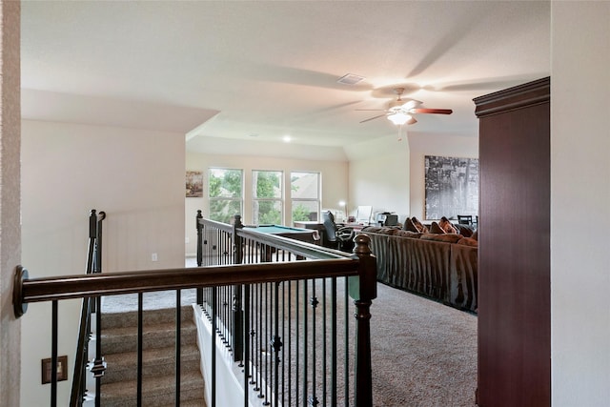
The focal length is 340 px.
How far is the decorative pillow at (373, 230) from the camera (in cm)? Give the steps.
Endpoints: (361, 229), (381, 230)
Real size ≈ 31.8 cm
Apparent size = √((381 − 361)² + (230 − 229)²) = 20 px
Distance from the camera = focal length × real size / apparent size = 340 × 31.8 / 20 = 540.6 cm
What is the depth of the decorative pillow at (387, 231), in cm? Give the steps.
Endpoints: (379, 230), (398, 231)
Real size ≈ 29.2 cm
Apparent size = √((398 − 379)² + (231 − 230)²) = 19 px
Distance from the camera = focal length × real size / apparent size = 340 × 29.2 / 19 = 522.5 cm
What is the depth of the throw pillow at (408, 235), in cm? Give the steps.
Endpoints: (395, 232), (420, 236)
Real size ≈ 36.0 cm
Apparent size = √((420 − 395)² + (236 − 232)²) = 25 px
Distance from the camera = focal length × real size / apparent size = 340 × 36.0 / 25 = 489.6 cm
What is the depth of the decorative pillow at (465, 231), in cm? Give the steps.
Endpoints: (453, 224), (474, 230)
Real size ≈ 40.6 cm
Apparent size = √((474 − 453)² + (230 − 224)²) = 22 px
Distance from the camera = focal length × real size / apparent size = 340 × 40.6 / 22 = 627.5 cm
